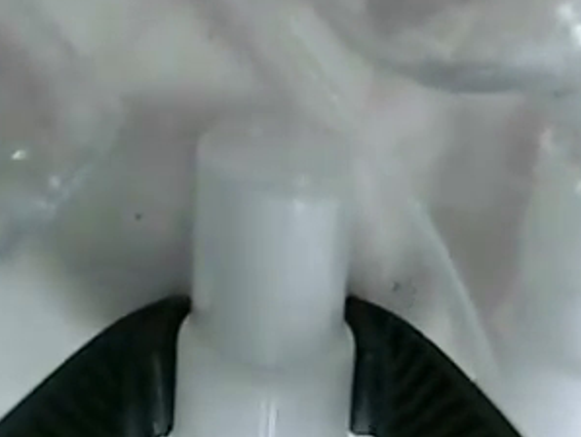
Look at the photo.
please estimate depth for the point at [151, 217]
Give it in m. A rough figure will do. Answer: 0.12
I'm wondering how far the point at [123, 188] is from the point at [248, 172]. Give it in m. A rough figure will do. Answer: 0.02
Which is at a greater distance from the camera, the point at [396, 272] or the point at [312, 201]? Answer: point at [396, 272]
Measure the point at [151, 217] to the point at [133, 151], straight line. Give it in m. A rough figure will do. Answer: 0.01
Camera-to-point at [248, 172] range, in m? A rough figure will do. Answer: 0.11
